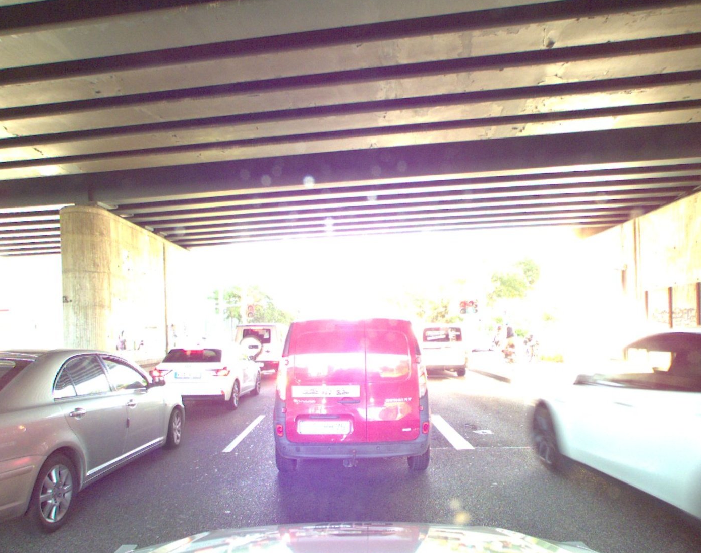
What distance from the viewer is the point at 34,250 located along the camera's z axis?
20.3 meters

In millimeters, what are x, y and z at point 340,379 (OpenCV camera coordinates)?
(-118, 1095, 5117)

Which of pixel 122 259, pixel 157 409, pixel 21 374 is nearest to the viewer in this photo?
pixel 21 374

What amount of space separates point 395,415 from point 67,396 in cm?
314

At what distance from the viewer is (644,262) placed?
1438 cm

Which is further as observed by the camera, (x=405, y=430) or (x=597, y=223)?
(x=597, y=223)

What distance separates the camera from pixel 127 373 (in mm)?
6106

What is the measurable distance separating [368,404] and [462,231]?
14518 millimetres

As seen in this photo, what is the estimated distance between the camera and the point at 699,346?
3617 mm

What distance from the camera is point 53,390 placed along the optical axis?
3964 mm

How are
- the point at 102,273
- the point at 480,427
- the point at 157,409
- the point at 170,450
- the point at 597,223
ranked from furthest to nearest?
the point at 597,223 > the point at 102,273 > the point at 480,427 > the point at 170,450 > the point at 157,409

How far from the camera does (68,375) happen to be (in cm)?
431

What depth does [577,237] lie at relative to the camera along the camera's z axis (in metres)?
19.2

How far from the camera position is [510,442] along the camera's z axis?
267 inches

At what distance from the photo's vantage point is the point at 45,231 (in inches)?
664

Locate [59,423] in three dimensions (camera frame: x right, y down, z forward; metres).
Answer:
(-2.37, 1.19, 3.83)

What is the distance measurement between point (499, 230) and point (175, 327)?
40.8ft

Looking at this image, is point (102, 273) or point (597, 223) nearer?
point (102, 273)

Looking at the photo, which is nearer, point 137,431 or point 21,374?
point 21,374

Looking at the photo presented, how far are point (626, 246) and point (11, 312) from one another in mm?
69175

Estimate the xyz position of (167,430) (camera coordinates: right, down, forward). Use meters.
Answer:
(-2.39, 1.99, 6.16)

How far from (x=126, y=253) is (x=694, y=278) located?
1501 centimetres

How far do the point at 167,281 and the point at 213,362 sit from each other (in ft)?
26.7
